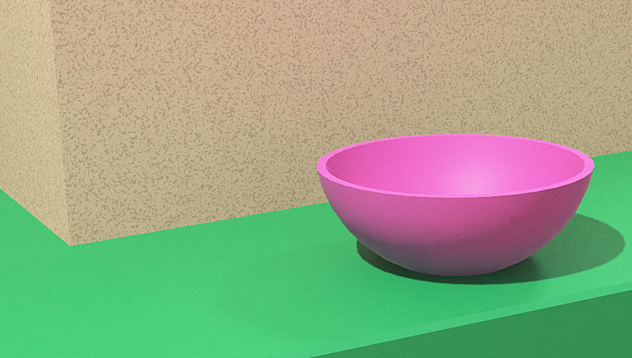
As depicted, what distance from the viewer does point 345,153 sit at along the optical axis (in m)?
0.424

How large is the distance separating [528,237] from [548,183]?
5.4cm

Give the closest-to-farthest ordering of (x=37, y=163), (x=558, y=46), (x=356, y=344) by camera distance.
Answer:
1. (x=356, y=344)
2. (x=37, y=163)
3. (x=558, y=46)

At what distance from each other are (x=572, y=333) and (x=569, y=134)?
18.4cm

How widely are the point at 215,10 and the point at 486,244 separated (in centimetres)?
14.4

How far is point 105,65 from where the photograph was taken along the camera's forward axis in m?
0.428

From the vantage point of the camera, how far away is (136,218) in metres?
0.445

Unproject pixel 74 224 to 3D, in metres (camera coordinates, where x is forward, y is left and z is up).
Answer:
(0.434, 0.088, -0.016)

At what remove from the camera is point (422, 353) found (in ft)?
1.140

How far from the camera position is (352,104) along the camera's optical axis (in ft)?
1.577

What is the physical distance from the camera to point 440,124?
503 millimetres

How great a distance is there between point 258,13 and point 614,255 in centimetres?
15.9

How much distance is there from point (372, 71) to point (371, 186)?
2.71 inches

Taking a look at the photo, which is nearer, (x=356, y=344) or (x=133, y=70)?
(x=356, y=344)

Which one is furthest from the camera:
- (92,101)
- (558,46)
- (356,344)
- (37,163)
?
(558,46)

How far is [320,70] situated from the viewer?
470 mm

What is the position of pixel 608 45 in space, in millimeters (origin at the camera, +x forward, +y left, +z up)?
(539, -132, 60)

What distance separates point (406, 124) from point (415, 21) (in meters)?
0.043

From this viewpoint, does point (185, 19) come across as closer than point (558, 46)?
Yes

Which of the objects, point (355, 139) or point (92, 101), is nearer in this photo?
point (92, 101)

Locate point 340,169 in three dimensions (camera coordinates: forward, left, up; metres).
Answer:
(0.419, -0.009, 0.003)

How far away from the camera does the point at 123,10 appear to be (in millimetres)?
427

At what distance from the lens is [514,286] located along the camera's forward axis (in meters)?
0.378
